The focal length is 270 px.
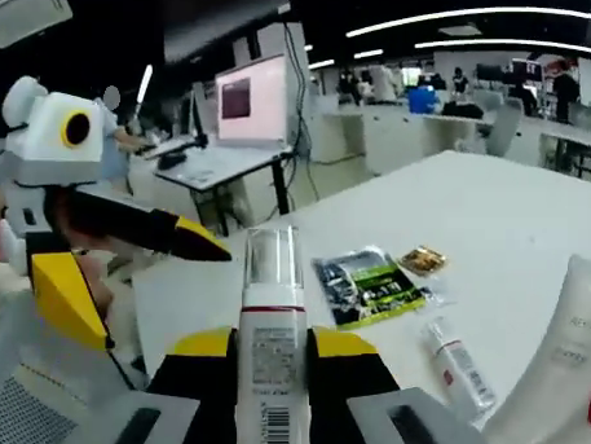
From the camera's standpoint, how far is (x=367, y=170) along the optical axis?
3.19m

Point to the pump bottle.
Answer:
(273, 382)

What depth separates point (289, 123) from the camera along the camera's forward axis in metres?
0.64

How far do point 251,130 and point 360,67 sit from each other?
4973 millimetres

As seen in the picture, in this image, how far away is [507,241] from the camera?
38.6 cm

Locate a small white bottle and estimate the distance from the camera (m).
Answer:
[453,364], 0.199 m

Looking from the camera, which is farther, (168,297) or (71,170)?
(168,297)

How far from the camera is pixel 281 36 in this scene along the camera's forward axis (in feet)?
12.43

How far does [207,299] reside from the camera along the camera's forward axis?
1.283 feet

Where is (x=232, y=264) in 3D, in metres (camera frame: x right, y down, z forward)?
(-0.112, 0.076, 0.474)

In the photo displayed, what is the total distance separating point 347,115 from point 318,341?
3785 millimetres

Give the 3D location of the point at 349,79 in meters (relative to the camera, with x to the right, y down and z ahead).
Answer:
(1.070, -2.665, 4.616)

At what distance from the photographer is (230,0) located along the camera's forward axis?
1.559 ft

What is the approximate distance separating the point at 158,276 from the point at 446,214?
1.946ft

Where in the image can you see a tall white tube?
(563, 359)

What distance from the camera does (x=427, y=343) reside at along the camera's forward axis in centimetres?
25.8

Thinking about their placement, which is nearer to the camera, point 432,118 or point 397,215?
point 397,215

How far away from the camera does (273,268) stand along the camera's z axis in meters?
0.12

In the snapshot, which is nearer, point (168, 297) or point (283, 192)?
point (168, 297)

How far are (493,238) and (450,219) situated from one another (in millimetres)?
108

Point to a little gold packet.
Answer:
(424, 259)
